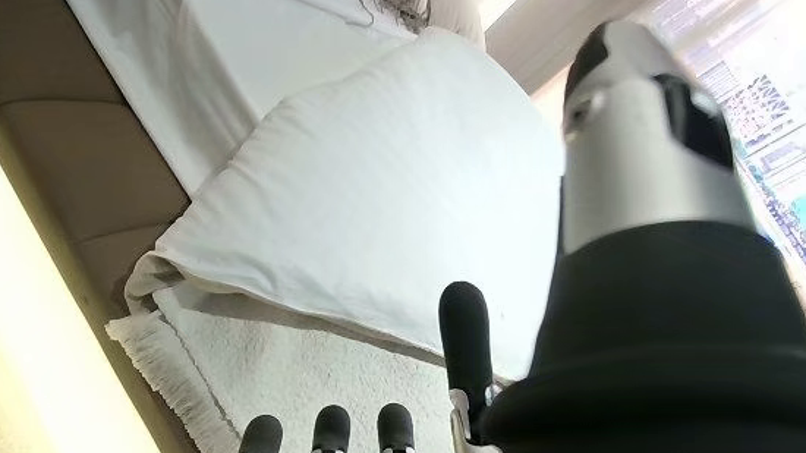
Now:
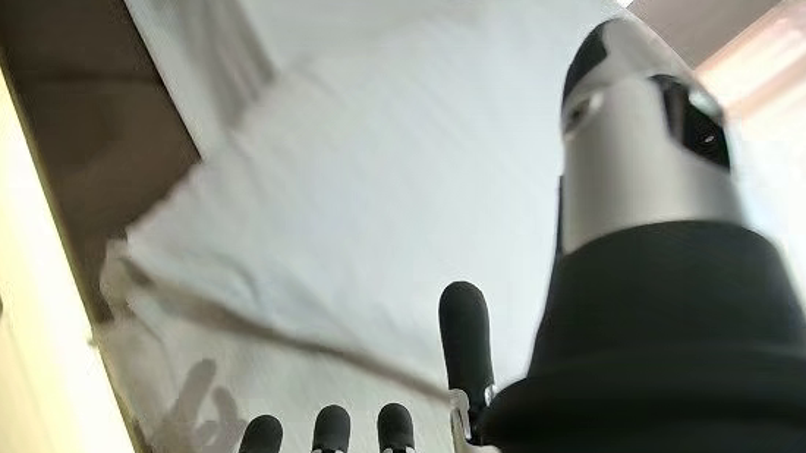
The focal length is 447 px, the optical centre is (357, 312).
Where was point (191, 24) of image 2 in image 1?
[156, 53]
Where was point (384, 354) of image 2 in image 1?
[370, 324]
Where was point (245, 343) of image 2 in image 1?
[266, 324]
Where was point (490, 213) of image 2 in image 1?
[431, 224]
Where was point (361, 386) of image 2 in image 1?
[355, 349]
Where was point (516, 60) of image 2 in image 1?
[429, 108]
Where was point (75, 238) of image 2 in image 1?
[73, 245]
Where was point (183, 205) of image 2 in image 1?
[207, 220]
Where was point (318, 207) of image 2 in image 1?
[316, 220]
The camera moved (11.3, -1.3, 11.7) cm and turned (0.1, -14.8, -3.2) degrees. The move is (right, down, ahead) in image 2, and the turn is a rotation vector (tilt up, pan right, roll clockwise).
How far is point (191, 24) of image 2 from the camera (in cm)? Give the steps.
In image 1: (156, 53)
Lens distortion: small
With the camera's turn undone = (156, 53) rotated by (-0.1, 14.8, 3.2) degrees = (296, 66)
Disparity in x = 296 − 191 = 105 px
Pixels from centre = 296 − 357 = -61 px
Depth = (focal length × move right − pixels from centre × move ahead) ÷ disparity = (447 × 11.3 − (-61) × 11.7) ÷ 105 = (5051.1 − (-713.7)) ÷ 105 = 5764.8 ÷ 105 = 54.9 cm
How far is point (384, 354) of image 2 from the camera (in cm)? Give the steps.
In image 1: (370, 324)
Lens distortion: small
With the camera's turn undone = (370, 324) rotated by (-0.1, 14.8, 3.2) degrees = (488, 329)
Disparity in x = 488 − 384 = 104 px
Pixels from centre = 488 − 357 = 131 px
Depth = (focal length × move right − pixels from centre × move ahead) ÷ disparity = (447 × 11.3 − 131 × 11.7) ÷ 104 = (5051.1 − 1532.7) ÷ 104 = 3518.4 ÷ 104 = 33.8 cm
